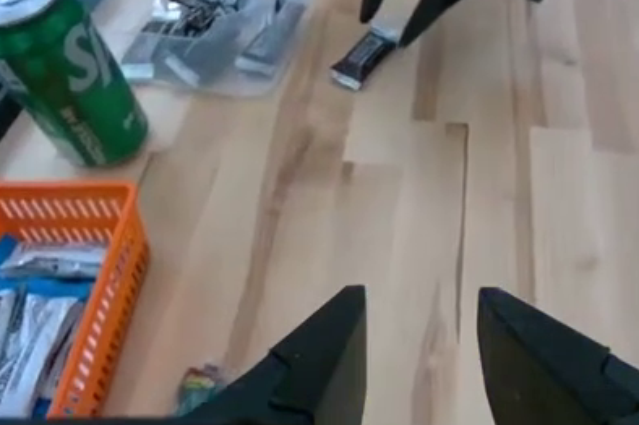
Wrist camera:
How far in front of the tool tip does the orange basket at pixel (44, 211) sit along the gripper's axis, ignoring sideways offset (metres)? About 0.20 m.
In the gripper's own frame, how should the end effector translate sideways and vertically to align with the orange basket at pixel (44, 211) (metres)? Move 0.21 m to the left and 0.05 m down.
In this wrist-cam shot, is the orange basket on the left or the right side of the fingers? Left, judging by the image.
